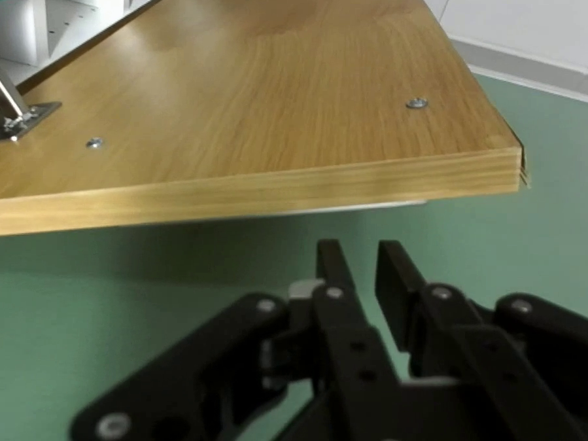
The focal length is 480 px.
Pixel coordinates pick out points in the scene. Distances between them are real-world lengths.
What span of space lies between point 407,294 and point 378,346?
1.72 inches

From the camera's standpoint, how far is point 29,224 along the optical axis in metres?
0.20

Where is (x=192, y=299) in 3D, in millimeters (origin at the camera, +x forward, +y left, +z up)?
(261, 56, -43)

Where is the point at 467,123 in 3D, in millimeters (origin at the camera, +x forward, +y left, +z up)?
(198, -70, 39)

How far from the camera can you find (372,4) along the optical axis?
1.345ft

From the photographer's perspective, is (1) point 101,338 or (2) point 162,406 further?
(1) point 101,338

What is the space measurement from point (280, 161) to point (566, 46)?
78.9cm

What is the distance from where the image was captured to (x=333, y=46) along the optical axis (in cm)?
31.8

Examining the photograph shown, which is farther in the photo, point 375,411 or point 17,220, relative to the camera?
point 17,220

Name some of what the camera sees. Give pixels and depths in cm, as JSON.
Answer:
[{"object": "green wall", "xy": [43, 362], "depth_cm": 21.3}]

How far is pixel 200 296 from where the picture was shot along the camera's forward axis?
0.26 metres

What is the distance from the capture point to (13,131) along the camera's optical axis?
259mm

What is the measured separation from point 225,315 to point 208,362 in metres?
0.02

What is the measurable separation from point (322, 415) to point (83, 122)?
23.2cm

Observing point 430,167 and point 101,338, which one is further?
point 101,338

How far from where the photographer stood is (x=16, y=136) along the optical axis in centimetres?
25.5

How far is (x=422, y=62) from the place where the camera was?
0.27 meters

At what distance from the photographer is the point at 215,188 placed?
0.613ft
